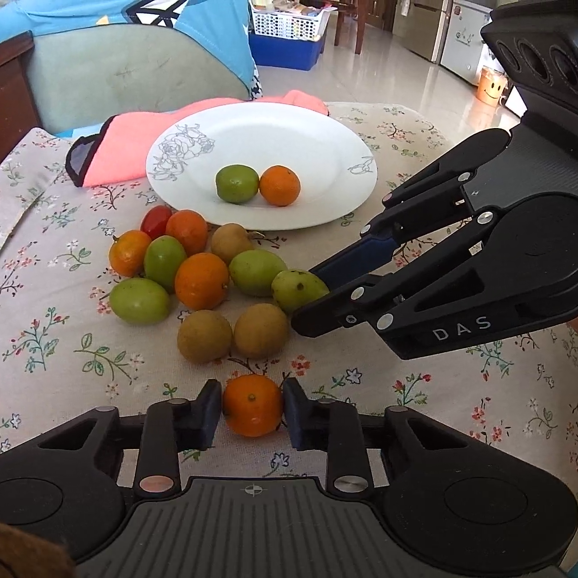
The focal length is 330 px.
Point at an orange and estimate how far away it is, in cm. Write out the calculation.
Pixel: (253, 404)
Endpoints: (252, 374), (252, 436)
Size in pixels = 436 - 374 = 62 px
Physical size ~ 2.8 cm
Distance from the camera = focal length * physical size / size in pixels = 330 * 2.8 / 62 = 14.9 cm
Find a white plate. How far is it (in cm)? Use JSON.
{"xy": [334, 167], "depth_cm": 27.4}
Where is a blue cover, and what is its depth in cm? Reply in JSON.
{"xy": [215, 25], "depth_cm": 30.3}
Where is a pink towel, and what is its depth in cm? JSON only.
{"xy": [107, 157], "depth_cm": 27.2}
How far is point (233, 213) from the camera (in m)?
0.231
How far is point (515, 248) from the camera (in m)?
0.081
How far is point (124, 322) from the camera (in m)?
0.193
